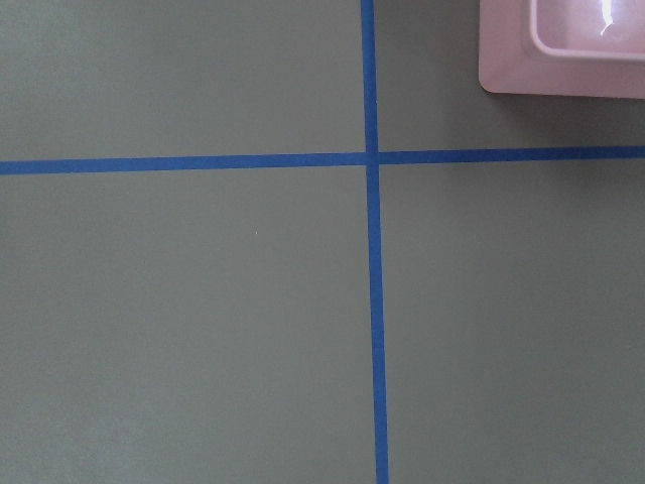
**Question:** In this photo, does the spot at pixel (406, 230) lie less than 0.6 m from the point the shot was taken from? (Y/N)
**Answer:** Y.

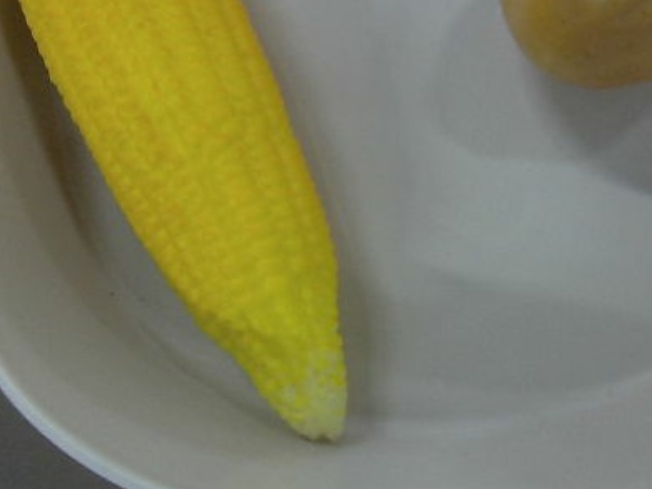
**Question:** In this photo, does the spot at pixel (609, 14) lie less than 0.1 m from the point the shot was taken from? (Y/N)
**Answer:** N.

